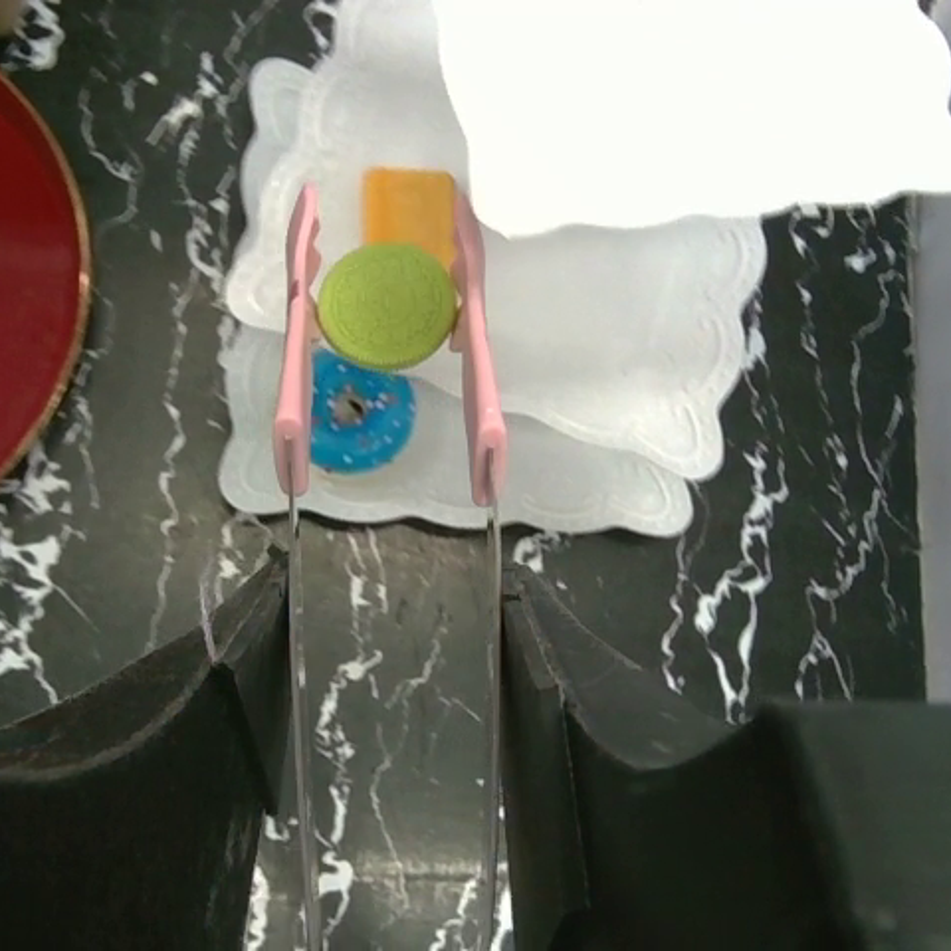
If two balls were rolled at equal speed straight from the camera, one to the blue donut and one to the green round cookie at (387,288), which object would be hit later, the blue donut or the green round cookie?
the blue donut
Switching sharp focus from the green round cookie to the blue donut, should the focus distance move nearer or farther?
farther
